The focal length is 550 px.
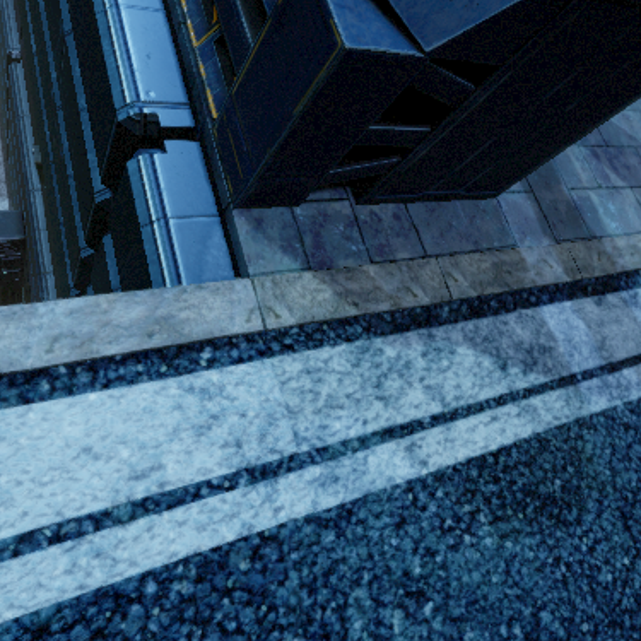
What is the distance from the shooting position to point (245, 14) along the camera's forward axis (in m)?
2.48

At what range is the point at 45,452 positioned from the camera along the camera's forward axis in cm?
206

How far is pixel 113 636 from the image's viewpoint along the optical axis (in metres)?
2.00

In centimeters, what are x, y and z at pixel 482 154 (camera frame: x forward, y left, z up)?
(309, -90, 95)

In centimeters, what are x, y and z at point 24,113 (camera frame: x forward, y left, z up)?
(878, 517, 362)

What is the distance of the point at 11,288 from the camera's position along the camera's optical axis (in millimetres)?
10877

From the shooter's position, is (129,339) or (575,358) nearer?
(129,339)

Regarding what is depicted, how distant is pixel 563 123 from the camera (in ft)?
9.90

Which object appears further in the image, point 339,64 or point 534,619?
point 534,619

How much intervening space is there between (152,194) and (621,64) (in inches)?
93.0

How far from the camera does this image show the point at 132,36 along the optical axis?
307 cm

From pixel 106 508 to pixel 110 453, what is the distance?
20 centimetres

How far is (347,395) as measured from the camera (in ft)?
9.16

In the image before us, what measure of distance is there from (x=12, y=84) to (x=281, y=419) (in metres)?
9.47

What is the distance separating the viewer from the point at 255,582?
230 centimetres

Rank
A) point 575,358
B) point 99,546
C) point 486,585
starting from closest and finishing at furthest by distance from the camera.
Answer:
point 99,546 < point 486,585 < point 575,358

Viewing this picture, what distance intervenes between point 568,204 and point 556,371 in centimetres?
146

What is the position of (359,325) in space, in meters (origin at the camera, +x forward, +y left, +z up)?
(3.00, -0.20, -0.01)

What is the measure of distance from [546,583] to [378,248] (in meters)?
1.90

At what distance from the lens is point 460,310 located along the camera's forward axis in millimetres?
3400

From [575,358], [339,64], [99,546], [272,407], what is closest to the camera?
[339,64]

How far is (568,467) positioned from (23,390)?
2.90m
